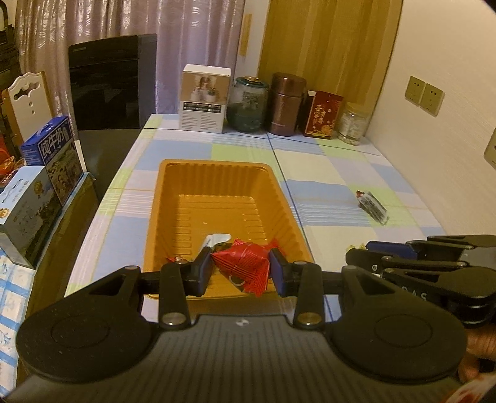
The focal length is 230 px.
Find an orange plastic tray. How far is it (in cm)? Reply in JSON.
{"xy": [186, 192], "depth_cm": 43.9}
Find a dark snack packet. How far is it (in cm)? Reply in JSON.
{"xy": [374, 206], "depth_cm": 46.1}
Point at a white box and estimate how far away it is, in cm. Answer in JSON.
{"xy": [205, 99], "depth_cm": 60.1}
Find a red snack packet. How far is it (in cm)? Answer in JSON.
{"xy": [245, 263], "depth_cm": 14.2}
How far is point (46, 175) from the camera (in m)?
0.564
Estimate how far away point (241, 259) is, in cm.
14.2
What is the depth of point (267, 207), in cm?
41.2
